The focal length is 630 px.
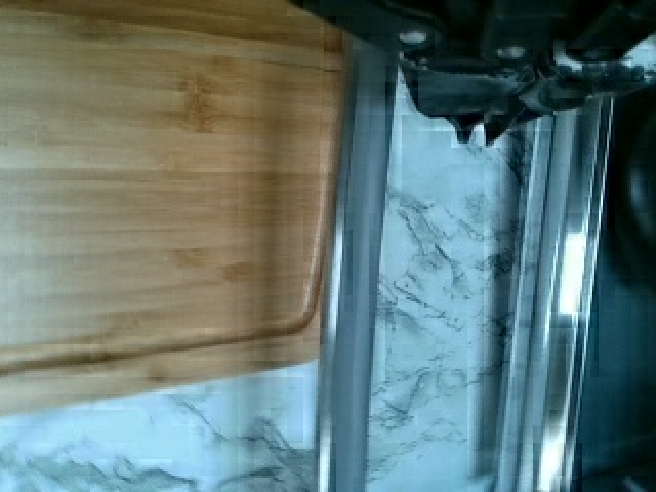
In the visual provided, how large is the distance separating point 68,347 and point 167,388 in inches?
1.57

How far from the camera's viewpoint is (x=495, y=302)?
359mm

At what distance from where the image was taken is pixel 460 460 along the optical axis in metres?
0.361

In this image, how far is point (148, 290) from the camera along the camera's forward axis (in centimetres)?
24.2

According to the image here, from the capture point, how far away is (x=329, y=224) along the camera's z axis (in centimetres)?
27.7

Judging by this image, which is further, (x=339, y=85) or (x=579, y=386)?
(x=579, y=386)

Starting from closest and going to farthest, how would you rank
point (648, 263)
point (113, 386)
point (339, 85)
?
point (113, 386)
point (339, 85)
point (648, 263)

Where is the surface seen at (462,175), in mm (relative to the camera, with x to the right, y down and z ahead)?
(72, -38, 334)

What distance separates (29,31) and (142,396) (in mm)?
144

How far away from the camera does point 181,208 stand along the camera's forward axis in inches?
9.60

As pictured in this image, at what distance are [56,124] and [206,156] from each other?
0.052 metres

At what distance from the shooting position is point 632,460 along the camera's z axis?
15.07 inches

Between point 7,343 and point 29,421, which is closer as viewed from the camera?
point 7,343

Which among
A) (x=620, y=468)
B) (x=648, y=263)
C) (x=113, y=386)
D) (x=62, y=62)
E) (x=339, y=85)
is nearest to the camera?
(x=62, y=62)

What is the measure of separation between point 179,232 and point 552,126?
20.0 cm

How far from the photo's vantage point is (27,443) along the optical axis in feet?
0.814

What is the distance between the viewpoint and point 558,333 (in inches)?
12.96

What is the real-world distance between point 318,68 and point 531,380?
202 millimetres

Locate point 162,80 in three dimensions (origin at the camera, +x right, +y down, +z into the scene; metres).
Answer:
(-0.060, -0.060, 0.234)

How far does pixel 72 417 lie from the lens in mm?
254

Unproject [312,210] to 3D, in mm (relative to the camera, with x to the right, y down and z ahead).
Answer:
(-7, -15, 272)

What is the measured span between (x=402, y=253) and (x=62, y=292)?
16.1 centimetres

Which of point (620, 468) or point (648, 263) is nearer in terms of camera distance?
point (648, 263)
